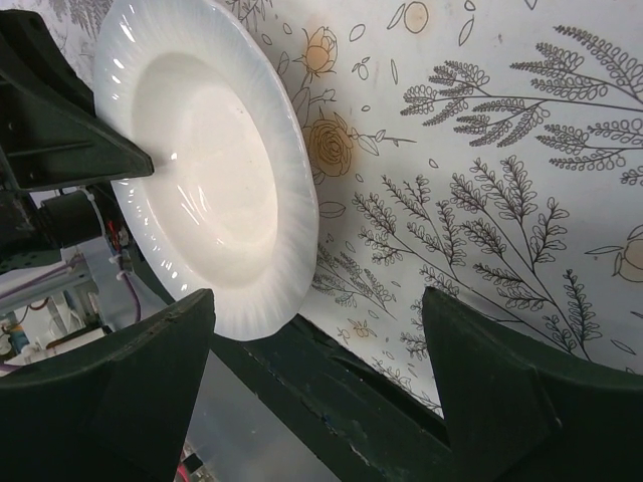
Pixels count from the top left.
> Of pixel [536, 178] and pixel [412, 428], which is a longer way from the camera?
Pixel [412, 428]
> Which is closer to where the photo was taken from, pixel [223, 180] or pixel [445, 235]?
Pixel [445, 235]
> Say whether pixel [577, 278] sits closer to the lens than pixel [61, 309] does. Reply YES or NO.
YES
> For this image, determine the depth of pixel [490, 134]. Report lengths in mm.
125 millimeters
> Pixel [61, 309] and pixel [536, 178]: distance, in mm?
1122 millimeters
